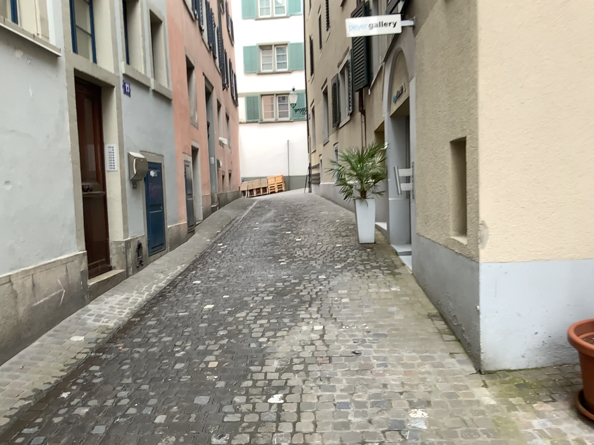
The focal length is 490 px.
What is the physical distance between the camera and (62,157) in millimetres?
4461

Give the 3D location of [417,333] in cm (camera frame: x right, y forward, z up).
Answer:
(99, 389, -88)

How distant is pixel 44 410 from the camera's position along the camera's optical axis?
2936 mm

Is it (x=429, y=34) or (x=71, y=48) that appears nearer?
(x=429, y=34)

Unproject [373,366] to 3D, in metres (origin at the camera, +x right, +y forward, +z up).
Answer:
(0.55, 3.34, -0.97)

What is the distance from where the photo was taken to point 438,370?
3234 mm

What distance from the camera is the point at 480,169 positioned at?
3057mm

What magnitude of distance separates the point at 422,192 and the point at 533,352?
2.00 m

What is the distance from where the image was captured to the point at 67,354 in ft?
12.3

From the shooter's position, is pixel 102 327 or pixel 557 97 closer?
pixel 557 97

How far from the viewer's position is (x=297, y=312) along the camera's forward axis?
4.53m

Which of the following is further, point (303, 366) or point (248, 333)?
point (248, 333)

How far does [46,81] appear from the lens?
4188mm

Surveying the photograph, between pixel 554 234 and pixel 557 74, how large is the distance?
1.00 meters

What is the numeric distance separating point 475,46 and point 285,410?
8.11 ft

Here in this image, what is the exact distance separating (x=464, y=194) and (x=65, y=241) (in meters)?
3.44

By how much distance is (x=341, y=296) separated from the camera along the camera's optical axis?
498 cm

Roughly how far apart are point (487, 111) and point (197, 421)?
251 centimetres

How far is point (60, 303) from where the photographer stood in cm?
434

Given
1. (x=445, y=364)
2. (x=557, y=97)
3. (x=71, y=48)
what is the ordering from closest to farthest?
(x=557, y=97)
(x=445, y=364)
(x=71, y=48)

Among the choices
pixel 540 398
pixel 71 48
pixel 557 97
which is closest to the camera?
pixel 540 398

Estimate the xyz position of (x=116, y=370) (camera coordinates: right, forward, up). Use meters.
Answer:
(-1.24, 3.46, -1.04)

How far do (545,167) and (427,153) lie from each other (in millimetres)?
1530
